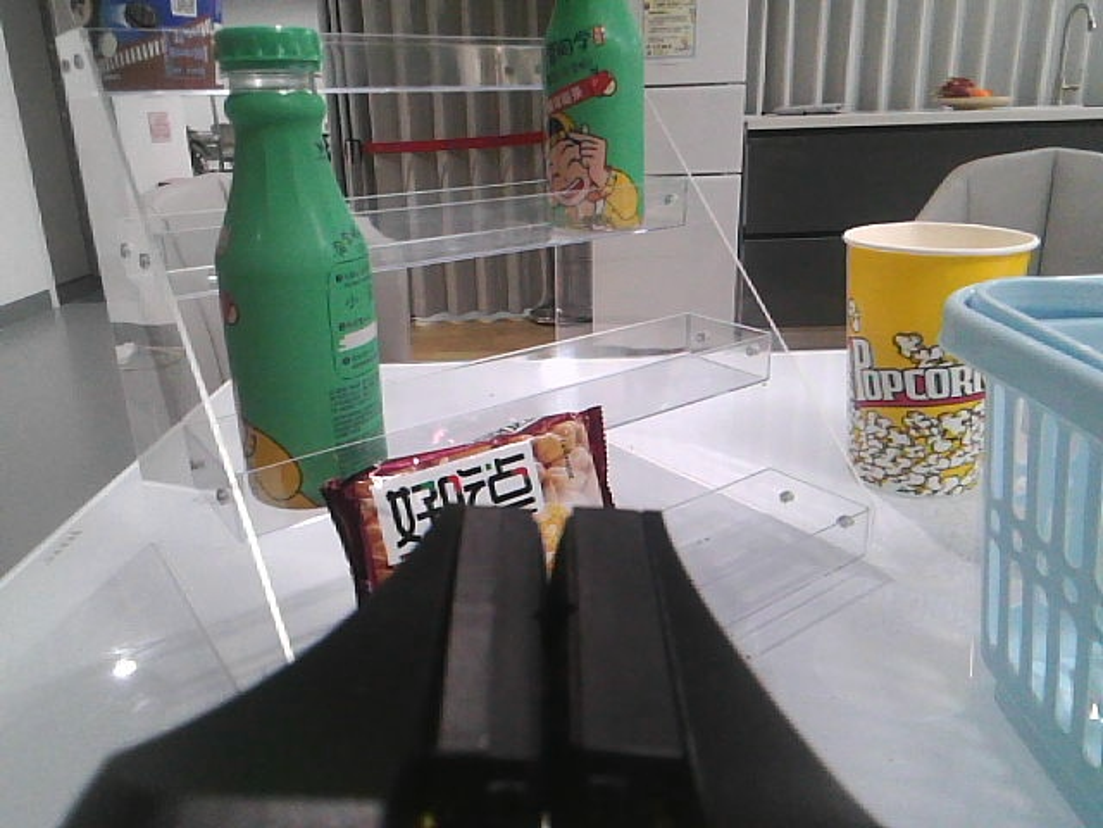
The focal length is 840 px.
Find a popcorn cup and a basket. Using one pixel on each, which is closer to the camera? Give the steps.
Popcorn cup: pixel (914, 363), depth ≈ 56.2 cm
Basket: pixel (1043, 501), depth ≈ 33.1 cm
Compare the depths: 33.1 < 56.2
Closer: basket
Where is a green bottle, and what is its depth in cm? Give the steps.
Position in the image: (295, 294)
Opposite edges: (216, 275), (367, 253)
Span in pixels = sqrt((367 - 216)^2 + (275 - 253)^2) = 153 px
Actual span ≈ 6.4 cm
Distance = focal length * actual span / span in pixels = 840 * 6.4 / 153 = 35.1 cm
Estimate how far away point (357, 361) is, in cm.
37.7
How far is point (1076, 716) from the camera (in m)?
0.327
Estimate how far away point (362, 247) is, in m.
0.379
